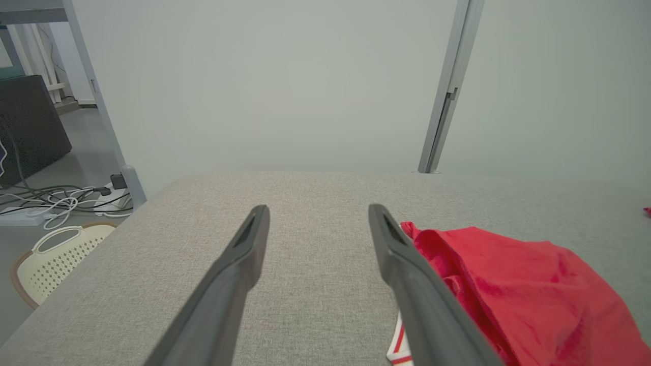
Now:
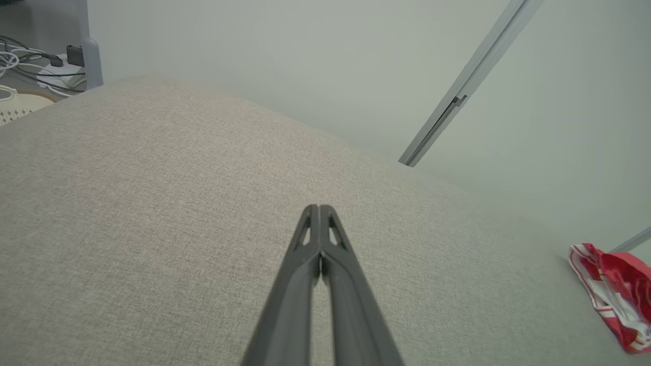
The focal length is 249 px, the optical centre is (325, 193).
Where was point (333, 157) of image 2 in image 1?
[347, 193]
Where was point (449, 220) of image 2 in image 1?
[480, 213]
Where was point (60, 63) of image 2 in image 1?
[108, 191]
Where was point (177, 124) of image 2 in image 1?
[209, 214]
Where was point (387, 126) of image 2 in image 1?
[393, 143]
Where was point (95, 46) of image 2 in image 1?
[132, 169]
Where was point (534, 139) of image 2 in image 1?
[544, 98]
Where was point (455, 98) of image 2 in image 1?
[448, 94]
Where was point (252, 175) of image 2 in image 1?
[280, 236]
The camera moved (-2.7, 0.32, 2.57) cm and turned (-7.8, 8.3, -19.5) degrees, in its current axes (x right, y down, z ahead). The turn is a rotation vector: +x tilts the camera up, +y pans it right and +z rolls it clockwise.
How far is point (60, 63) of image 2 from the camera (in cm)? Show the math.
Match in image 1: (108, 191)
Lens distortion: too large to triangulate
Depth ≈ 87.8 cm
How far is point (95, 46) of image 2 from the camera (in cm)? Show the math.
Match in image 1: (132, 169)
Lens distortion: too large to triangulate
Depth ≈ 67.2 cm
